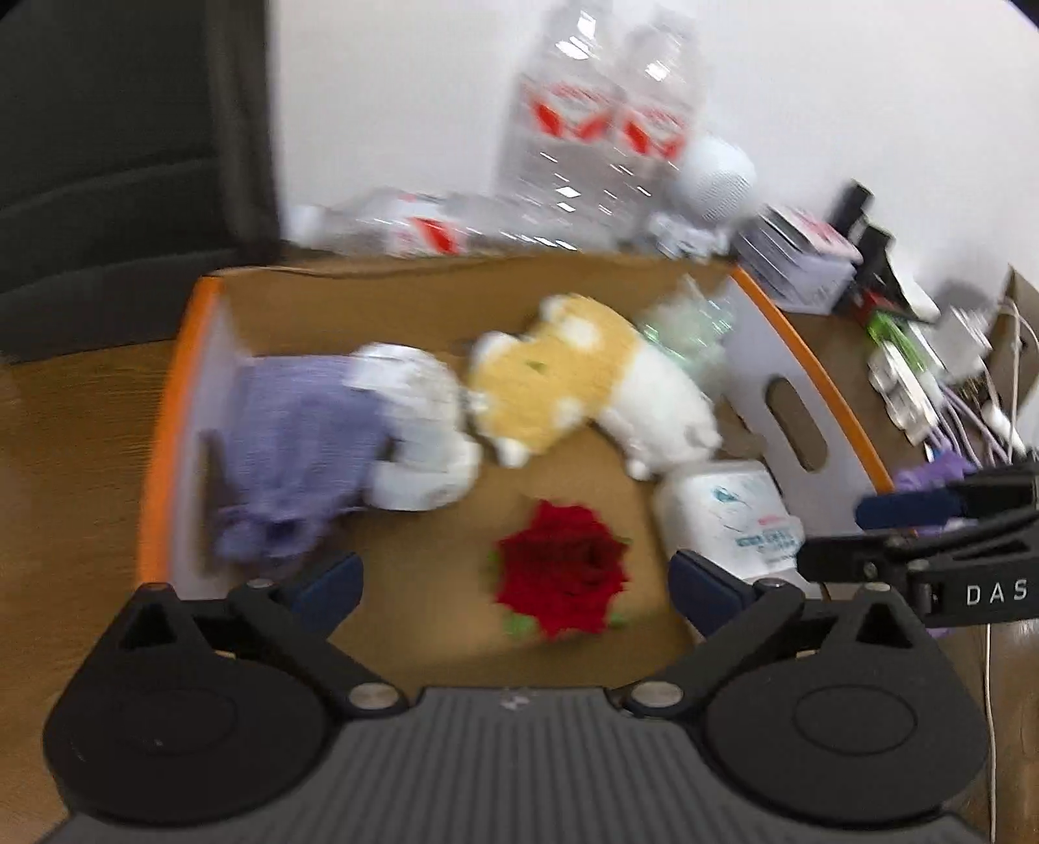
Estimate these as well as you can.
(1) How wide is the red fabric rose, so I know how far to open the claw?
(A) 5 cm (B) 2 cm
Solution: (A) 5 cm
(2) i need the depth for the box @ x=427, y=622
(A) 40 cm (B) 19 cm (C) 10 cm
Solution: (B) 19 cm
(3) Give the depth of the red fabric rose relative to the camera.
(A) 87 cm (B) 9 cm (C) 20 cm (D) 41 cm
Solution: (C) 20 cm
